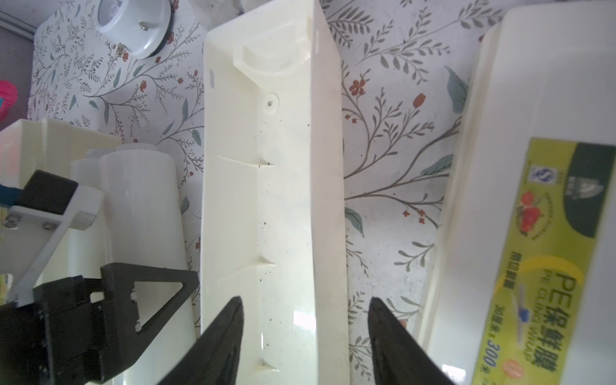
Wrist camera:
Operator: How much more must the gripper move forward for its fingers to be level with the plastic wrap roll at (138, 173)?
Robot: 13.3 centimetres
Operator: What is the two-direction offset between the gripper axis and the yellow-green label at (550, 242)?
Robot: Right 11.4 centimetres, up 2.2 centimetres
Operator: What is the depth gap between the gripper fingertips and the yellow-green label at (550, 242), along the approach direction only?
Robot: 1.8 centimetres
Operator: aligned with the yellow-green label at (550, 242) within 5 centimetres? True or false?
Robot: False
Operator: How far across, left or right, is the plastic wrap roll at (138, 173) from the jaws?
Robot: Left 16.8 centimetres
